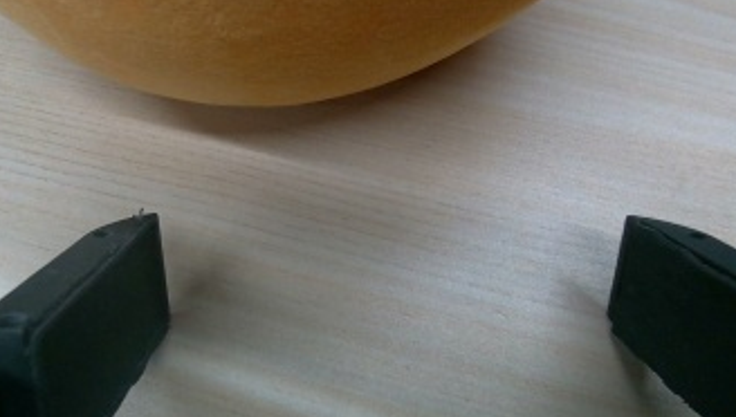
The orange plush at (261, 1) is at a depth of 71 mm.
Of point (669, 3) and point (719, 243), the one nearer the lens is point (719, 243).
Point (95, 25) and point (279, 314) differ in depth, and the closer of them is point (95, 25).
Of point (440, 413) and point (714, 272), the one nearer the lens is point (714, 272).
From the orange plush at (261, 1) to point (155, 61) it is 26 mm.
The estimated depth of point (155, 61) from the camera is 85 mm.
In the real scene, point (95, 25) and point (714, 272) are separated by 100 mm, point to point.
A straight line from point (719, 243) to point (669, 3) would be 103 mm long.
